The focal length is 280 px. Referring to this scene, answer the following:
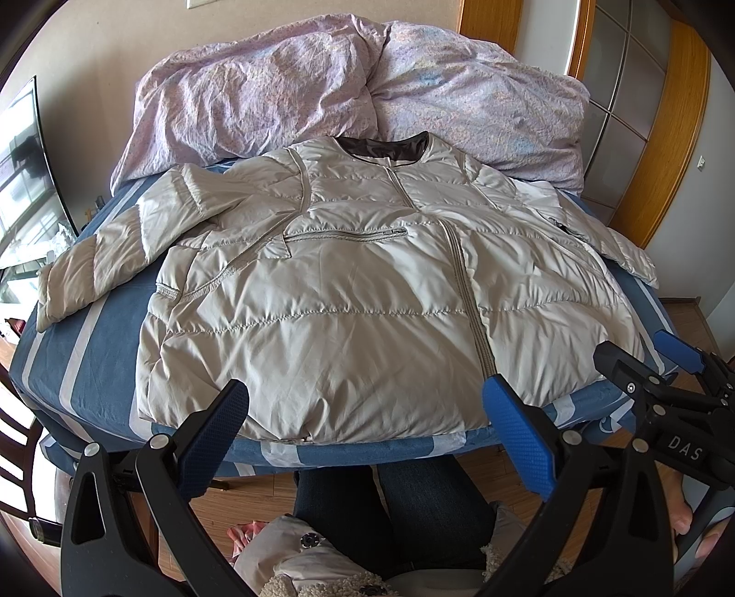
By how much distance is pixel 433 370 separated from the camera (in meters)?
0.190

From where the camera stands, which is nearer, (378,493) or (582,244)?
(582,244)

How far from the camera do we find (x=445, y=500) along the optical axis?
30.7cm

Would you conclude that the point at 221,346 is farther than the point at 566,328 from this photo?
No

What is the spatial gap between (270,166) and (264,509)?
3.171 feet

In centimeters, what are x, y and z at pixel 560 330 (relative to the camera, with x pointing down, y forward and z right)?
(3.1, 22.1, 18.3)

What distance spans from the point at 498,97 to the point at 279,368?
66.3cm

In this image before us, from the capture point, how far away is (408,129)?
515mm

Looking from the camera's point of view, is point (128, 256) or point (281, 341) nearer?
point (281, 341)

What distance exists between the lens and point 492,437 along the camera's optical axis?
0.675 ft

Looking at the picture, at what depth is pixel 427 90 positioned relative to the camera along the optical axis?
1.602 feet

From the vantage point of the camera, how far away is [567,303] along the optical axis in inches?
9.75

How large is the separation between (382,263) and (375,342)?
0.284ft

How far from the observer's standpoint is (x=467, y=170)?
50.1cm

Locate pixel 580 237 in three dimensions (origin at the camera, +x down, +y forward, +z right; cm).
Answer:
(-10.5, 37.8, 37.2)

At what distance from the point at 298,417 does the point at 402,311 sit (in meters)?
0.116

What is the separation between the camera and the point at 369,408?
16.5 centimetres

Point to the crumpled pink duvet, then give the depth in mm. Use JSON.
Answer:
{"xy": [348, 87], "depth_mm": 457}
